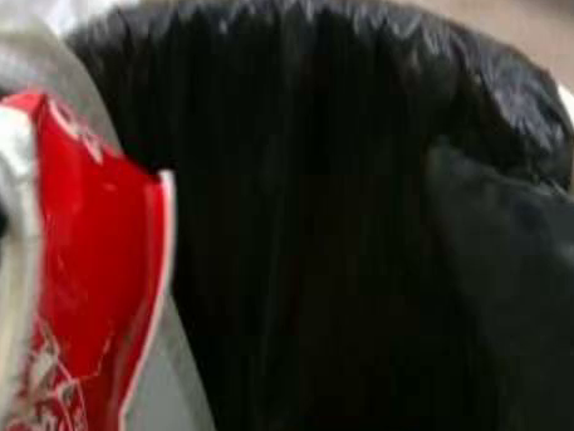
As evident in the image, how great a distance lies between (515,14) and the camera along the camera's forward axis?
1.597 meters

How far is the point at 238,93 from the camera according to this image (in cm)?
24.0

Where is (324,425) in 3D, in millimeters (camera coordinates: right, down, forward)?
(15, 70, 283)

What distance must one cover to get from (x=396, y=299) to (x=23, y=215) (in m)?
0.167

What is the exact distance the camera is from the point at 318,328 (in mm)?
265

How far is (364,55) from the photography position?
0.213m

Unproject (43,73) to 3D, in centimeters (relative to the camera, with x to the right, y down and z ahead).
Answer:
(-9.7, -4.3, 22.9)

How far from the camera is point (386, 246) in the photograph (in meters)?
0.240

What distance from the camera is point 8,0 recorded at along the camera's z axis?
395mm

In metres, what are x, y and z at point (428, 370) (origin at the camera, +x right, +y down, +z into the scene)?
(0.056, 0.047, 0.265)

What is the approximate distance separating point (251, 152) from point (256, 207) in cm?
1.8

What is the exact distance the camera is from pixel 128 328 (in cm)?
17.2

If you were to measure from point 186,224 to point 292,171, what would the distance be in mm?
53

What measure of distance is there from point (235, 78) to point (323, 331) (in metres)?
0.088

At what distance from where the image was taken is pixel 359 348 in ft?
0.870

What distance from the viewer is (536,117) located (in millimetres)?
168

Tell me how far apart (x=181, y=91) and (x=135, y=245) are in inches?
3.29
